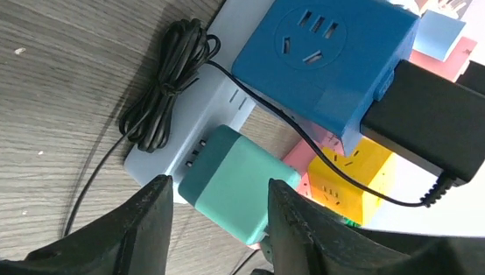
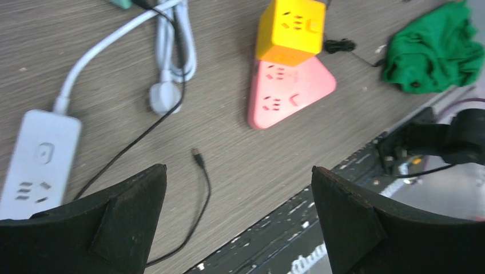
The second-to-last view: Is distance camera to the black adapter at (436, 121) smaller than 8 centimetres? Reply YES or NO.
NO
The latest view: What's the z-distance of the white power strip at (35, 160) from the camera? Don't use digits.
Twenty-two centimetres
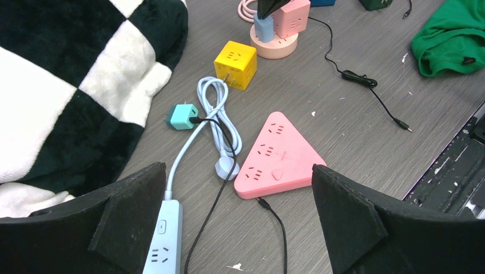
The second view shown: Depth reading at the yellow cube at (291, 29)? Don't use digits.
Twenty-seven centimetres
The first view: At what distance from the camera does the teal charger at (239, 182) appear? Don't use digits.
Eighteen centimetres
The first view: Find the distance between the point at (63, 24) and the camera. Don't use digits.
Thirteen centimetres
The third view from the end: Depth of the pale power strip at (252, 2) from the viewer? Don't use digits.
Nineteen centimetres
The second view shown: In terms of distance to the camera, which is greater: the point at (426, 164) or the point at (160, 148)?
The point at (426, 164)
